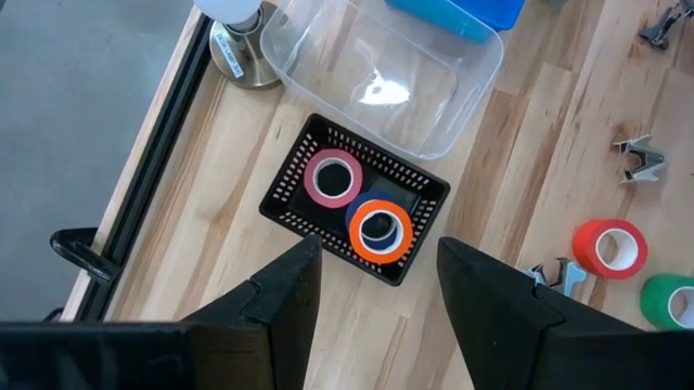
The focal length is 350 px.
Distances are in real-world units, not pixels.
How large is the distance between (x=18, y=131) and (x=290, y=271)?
1.693m

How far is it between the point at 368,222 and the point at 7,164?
5.069 feet

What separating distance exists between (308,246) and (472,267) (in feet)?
0.141

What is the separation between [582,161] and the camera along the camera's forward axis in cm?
39.3

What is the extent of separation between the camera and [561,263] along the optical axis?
1.204ft

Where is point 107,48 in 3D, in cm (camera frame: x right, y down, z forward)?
(-89.1, -55.6, 128.0)

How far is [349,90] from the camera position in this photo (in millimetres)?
402

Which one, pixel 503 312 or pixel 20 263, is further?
pixel 20 263

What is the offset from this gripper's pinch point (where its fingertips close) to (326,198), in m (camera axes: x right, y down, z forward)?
(-0.034, -0.019, 0.254)

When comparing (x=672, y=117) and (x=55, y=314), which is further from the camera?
(x=55, y=314)

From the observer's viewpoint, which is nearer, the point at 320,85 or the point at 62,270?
the point at 320,85

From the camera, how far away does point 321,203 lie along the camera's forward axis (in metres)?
0.365

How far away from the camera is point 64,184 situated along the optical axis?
1.247 metres

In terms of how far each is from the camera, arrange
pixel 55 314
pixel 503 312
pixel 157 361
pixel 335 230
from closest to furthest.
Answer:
pixel 157 361, pixel 503 312, pixel 335 230, pixel 55 314

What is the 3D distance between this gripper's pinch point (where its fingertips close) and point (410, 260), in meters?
0.234

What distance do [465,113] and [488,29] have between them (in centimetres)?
9.0

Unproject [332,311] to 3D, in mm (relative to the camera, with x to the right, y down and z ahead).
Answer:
(-19, 123, 384)

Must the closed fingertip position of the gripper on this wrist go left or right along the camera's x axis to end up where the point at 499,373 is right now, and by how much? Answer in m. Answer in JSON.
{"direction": "right", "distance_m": 0.021}

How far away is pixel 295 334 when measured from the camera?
0.243 feet

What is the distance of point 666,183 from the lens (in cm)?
38.9

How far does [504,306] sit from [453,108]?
0.353 m

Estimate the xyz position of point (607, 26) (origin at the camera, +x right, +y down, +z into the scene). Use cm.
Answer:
(30.1, -20.1, 40.4)

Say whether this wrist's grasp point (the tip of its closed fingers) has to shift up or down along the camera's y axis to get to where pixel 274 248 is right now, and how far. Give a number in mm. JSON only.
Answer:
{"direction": "down", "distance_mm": 36}

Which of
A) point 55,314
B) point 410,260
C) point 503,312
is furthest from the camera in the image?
point 55,314

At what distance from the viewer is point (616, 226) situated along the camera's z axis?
36.3cm

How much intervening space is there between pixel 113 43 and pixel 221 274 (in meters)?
1.328

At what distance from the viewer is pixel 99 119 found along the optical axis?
126.2 cm
